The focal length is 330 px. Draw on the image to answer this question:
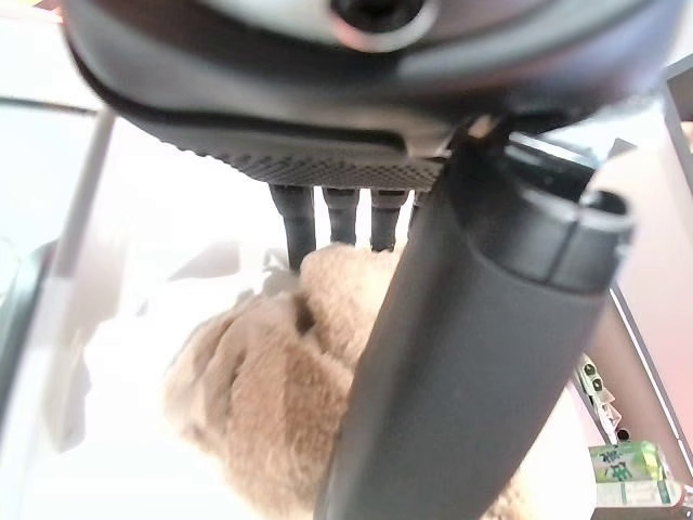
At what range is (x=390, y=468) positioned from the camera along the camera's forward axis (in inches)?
2.55

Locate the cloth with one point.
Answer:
(271, 402)

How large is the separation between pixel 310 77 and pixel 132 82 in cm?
2.5

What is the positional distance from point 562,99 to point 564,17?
0.011m

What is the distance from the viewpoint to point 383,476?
0.219 feet

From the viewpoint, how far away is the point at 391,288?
0.062 metres

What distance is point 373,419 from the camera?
2.54 inches

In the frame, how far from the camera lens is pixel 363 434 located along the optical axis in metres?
0.068

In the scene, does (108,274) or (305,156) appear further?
(108,274)

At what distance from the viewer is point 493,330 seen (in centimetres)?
4.5

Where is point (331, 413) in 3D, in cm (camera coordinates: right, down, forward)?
(-0.8, 3.6, 8.4)

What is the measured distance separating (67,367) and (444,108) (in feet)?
0.521

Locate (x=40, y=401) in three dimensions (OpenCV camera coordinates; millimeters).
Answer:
(-117, 47, 117)

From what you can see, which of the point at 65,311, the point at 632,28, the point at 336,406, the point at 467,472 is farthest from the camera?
the point at 65,311

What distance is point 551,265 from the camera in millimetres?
41

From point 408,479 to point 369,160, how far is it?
6.2 cm

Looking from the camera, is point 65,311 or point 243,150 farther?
point 65,311

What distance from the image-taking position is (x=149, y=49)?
1.65 inches
